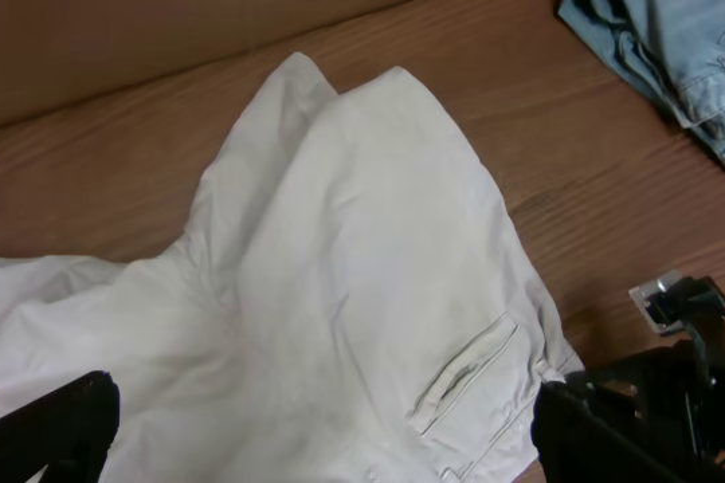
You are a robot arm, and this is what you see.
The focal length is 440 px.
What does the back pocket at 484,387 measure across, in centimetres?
~8.0 cm.
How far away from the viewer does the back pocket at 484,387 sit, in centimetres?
~41.6 cm.
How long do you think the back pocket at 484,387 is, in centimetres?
~14.2 cm.
